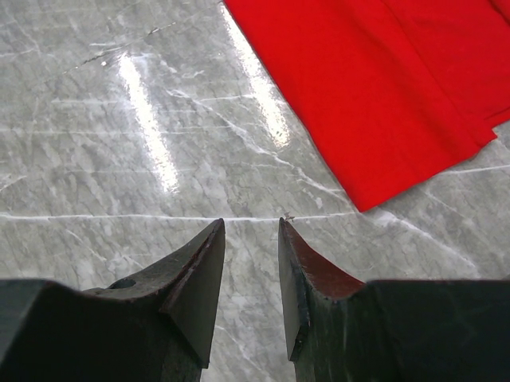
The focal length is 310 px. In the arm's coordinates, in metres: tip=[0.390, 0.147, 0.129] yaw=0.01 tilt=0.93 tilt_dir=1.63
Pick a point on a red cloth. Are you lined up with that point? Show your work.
Red cloth: at (395, 85)
Going straight down, the gripper lands at: (265, 219)
Offset right in the image ~ 0.108 m
Offset up in the image ~ 0.111 m
Image right, in the arm's axes = (cos(yaw), sin(yaw)) = (cos(0.01), sin(0.01)) = (1.000, 0.010)
Image up, in the arm's axes = (-sin(yaw), cos(yaw)) = (-0.010, 1.000)
Move = offset right * image right + offset up * image up = 0.108 * (1.000, 0.010) + 0.111 * (-0.010, 1.000) = (0.107, 0.112) m
Target = tip + move = (0.390, 0.147) + (0.107, 0.112) = (0.497, 0.259) m
Length of the move = sqrt(0.107**2 + 0.112**2) = 0.155 m
Lined up (within 0.02 m)? 0.155 >= 0.02, so no
